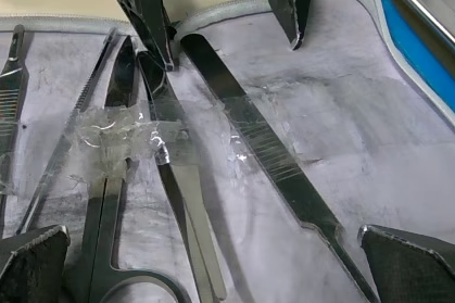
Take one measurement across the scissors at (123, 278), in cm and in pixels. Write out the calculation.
Real span ~ 2.7 cm
Endpoints: (72, 268), (186, 292)
Apparent span = sqrt((186 - 72)**2 + (292 - 268)**2) = 116 px
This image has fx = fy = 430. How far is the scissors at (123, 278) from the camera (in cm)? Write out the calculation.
Distance from the camera = focal length * real span / apparent span = 430 * 2.7 / 116 = 10.0 cm
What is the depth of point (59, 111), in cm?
13.2
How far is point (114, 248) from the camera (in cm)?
10.3
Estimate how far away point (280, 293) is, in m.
0.093
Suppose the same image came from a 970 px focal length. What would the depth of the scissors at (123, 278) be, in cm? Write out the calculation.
Distance from the camera = focal length * real span / apparent span = 970 * 2.7 / 116 = 22.6 cm
